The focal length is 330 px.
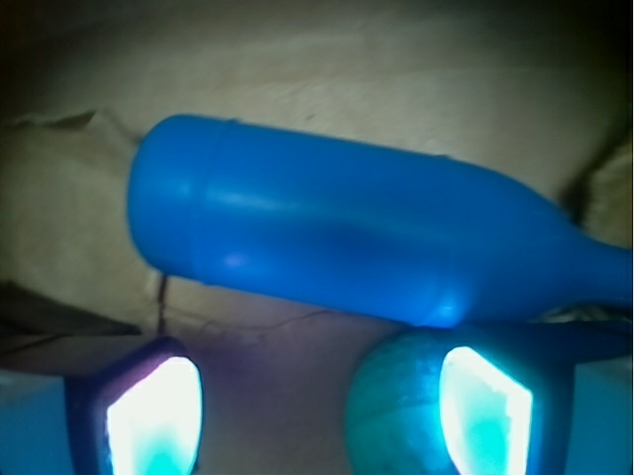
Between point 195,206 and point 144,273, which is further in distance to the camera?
point 144,273

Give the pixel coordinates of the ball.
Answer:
(396, 416)

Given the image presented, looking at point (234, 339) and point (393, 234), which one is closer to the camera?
point (393, 234)

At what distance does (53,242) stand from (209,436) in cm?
7.0

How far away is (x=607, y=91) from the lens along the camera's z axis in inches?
2.96

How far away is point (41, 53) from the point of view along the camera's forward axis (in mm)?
85

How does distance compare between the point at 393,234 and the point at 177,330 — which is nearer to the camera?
the point at 393,234

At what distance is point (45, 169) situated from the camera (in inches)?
3.46

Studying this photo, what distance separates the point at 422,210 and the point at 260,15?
6.2cm

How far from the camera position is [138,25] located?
0.081m

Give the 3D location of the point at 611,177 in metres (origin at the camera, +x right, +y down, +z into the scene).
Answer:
(0.080, -0.017, 0.076)

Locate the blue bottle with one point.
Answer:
(357, 242)

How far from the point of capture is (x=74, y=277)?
0.089 m

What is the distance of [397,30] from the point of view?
7.7 cm

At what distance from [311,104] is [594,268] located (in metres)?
0.075

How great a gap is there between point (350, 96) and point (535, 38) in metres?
0.050

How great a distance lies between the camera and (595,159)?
76 mm

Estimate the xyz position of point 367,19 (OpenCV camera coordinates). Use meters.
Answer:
(0.016, -0.055, 0.077)

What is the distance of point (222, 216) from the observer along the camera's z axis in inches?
2.64
